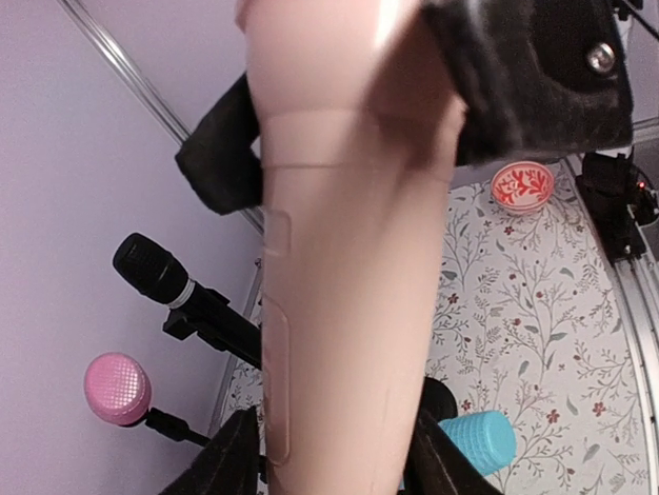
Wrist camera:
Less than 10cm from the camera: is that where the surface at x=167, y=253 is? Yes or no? No.
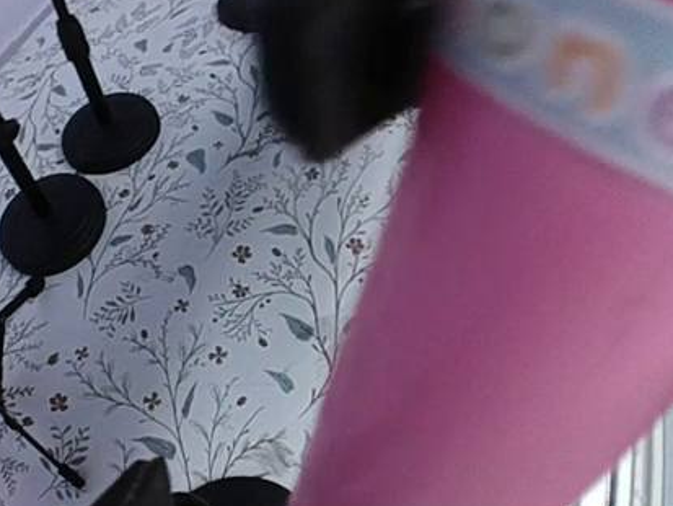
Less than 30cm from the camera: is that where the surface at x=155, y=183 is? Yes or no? No.
